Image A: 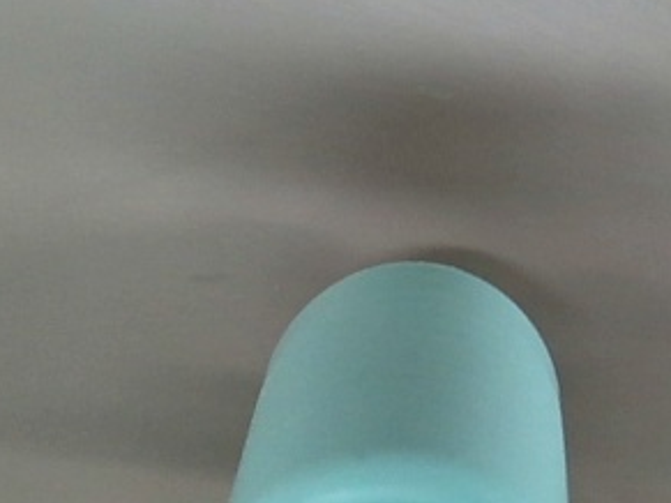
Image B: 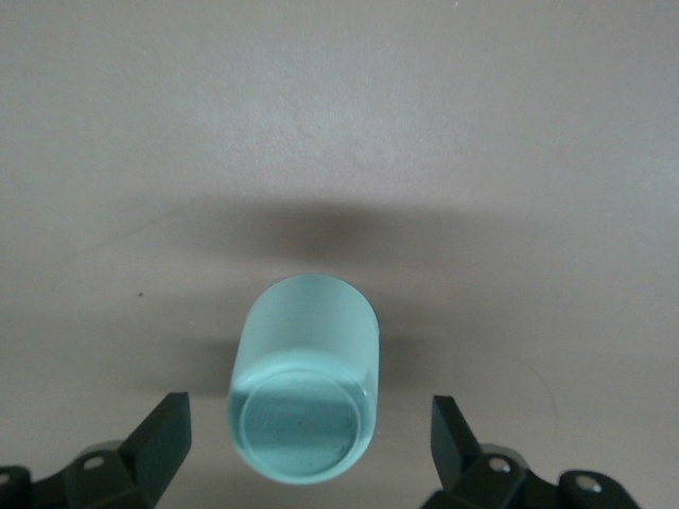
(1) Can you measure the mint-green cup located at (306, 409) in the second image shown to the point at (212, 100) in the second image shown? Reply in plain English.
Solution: That's roughly 15.5 cm.
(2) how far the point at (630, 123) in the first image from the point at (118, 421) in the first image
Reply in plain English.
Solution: About 17.1 cm.
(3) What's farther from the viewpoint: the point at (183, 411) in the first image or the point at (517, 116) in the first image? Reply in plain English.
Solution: The point at (183, 411) in the first image is further.
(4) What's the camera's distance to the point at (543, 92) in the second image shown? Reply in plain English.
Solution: The camera is 21.0 cm from the point at (543, 92) in the second image shown.
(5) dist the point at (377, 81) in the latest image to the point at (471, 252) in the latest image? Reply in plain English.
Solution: I'd say 10.3 cm.
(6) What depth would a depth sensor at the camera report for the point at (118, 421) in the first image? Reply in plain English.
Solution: I'd estimate 27.4 cm.
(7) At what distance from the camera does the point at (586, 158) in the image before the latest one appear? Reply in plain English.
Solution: I'd say 23.5 cm.
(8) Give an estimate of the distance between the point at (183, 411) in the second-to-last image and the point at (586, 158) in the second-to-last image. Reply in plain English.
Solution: I get 13.8 cm.
